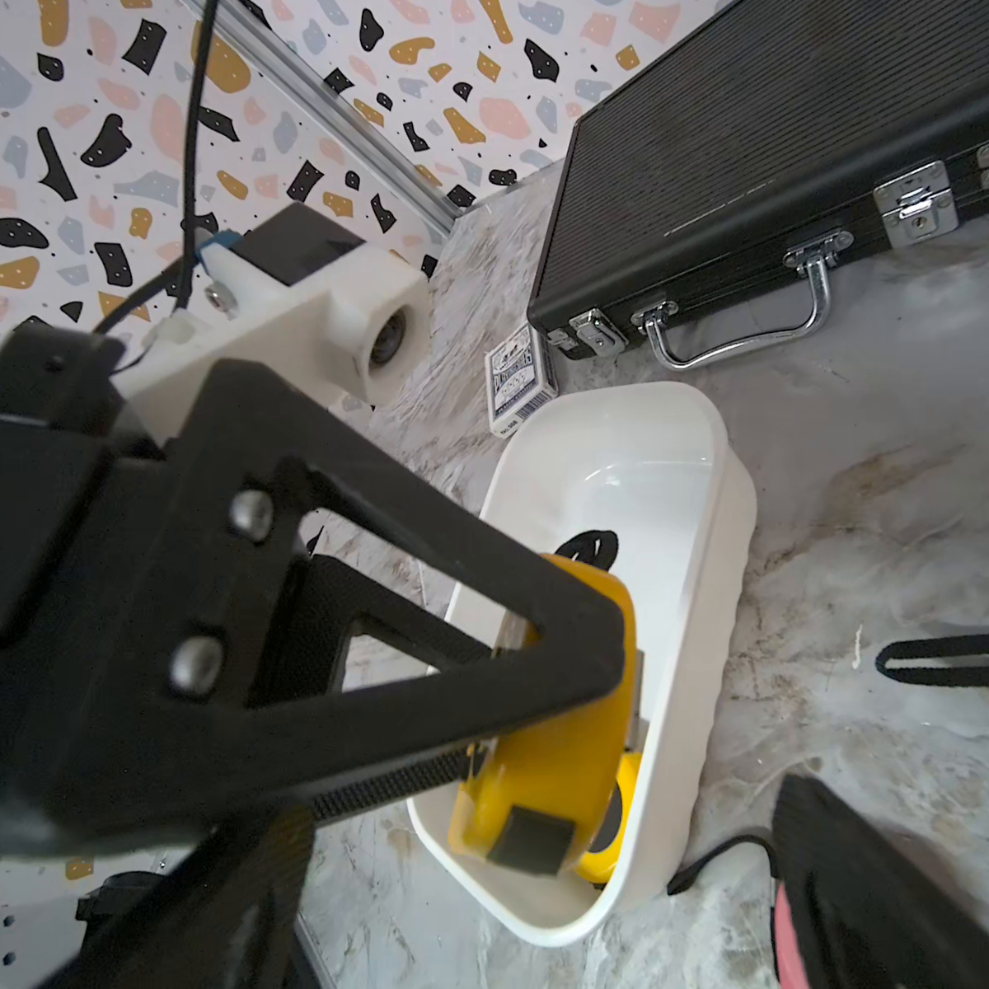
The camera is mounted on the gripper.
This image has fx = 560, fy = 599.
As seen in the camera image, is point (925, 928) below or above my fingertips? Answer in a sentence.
Point (925, 928) appears below the fingertips in the camera image.

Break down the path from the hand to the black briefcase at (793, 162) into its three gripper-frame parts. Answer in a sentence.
Seen from the gripper's frame, the fingertips reach the black briefcase at (793, 162) by moving 12 cm to the right, 10 cm up and 26 cm forward.

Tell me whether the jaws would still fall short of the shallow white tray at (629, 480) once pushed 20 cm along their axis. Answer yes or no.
Yes.

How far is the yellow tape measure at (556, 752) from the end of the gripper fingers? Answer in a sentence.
The separation between the fingertips and the yellow tape measure at (556, 752) measures 1 cm.

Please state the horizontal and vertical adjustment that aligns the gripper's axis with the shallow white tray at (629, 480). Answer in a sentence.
Aligning the claw with the shallow white tray at (629, 480) in the end effector's frame takes 5 cm to the right and 7 cm down.

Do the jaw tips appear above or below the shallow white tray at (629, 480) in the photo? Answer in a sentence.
The jaw tips appear below the shallow white tray at (629, 480) in the photo.

